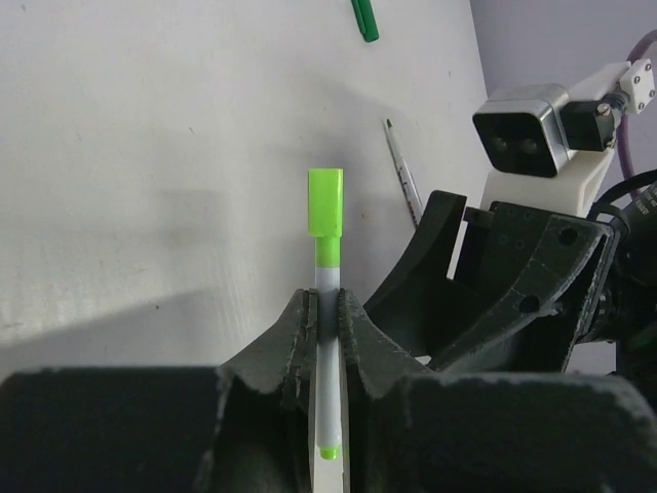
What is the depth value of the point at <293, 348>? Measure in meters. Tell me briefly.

The range from the camera to the point at <293, 348> is 0.090 meters.

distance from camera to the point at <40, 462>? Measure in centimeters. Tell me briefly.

The distance between the lens and the point at <40, 462> is 3.0 centimeters.

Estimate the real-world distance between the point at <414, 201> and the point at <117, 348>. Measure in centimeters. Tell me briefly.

The real-world distance between the point at <414, 201> and the point at <117, 348> is approximately 25.7 centimeters.

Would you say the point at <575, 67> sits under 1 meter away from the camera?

yes

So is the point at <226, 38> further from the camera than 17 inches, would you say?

no

